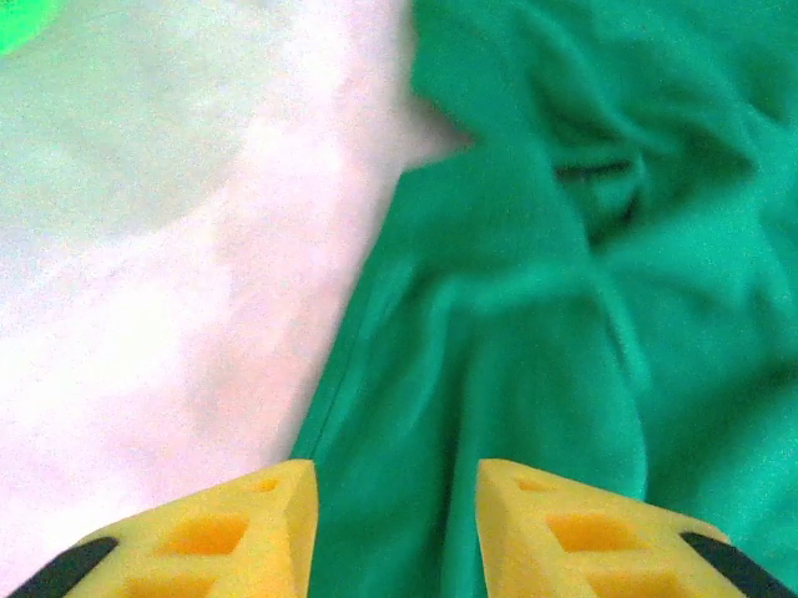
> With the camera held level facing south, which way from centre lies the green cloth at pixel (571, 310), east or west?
west
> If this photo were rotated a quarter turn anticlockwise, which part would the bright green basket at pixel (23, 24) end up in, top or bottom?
bottom
